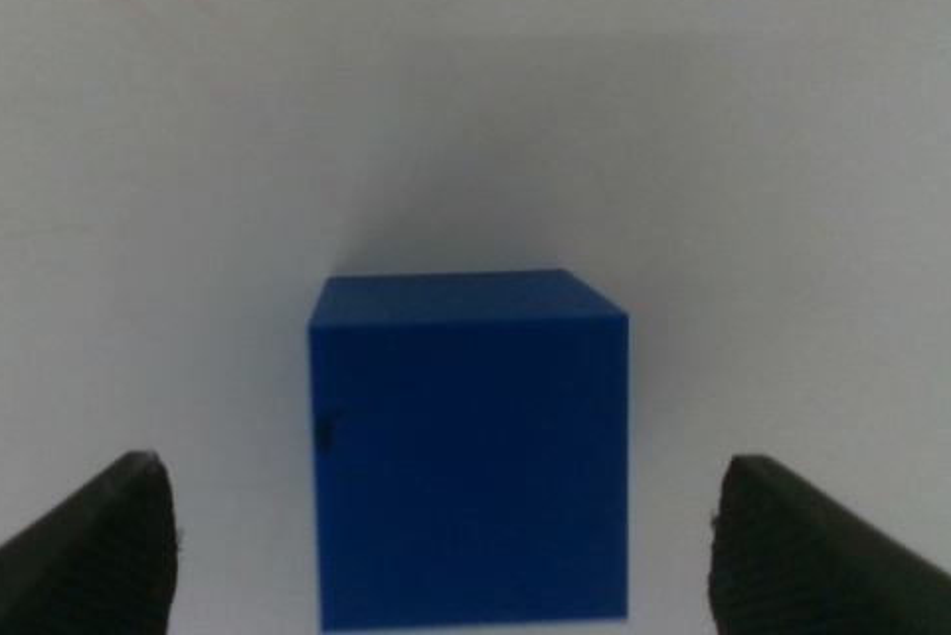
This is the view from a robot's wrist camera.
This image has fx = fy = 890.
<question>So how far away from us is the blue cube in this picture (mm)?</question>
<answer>141</answer>
